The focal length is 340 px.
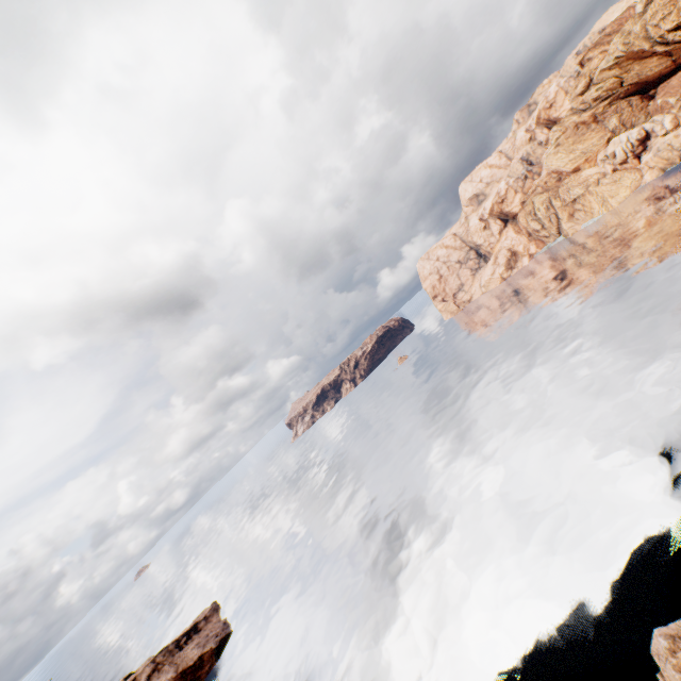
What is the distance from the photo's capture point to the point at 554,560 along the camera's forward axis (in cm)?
2844

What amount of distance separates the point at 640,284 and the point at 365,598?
60495 millimetres

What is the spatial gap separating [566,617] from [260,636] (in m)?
49.3

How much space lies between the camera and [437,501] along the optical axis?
47.2 metres

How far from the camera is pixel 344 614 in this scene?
43031 millimetres

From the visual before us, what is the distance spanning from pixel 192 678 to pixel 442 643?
51596 millimetres

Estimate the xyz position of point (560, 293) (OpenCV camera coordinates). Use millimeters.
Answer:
(48156, -10378, 74625)

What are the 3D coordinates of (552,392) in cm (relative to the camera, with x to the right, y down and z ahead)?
(2961, 720, 4750)

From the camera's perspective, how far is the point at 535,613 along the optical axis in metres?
26.3

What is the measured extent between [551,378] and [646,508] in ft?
86.7

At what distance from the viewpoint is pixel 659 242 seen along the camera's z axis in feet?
194

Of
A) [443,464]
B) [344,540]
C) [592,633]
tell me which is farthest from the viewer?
[344,540]

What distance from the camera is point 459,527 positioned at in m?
40.1

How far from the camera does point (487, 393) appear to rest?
6228 centimetres

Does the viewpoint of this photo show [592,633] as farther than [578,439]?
No

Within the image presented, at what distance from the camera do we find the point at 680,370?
112 ft

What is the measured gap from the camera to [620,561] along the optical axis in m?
24.7

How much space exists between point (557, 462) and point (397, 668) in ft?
83.7

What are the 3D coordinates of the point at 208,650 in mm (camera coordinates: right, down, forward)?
(-22894, 53603, 58844)

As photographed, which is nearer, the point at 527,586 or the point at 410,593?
the point at 527,586

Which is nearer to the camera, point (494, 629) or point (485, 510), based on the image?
point (494, 629)

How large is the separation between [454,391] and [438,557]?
41306 millimetres

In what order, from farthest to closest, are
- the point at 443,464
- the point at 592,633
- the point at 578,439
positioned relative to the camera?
1. the point at 443,464
2. the point at 578,439
3. the point at 592,633
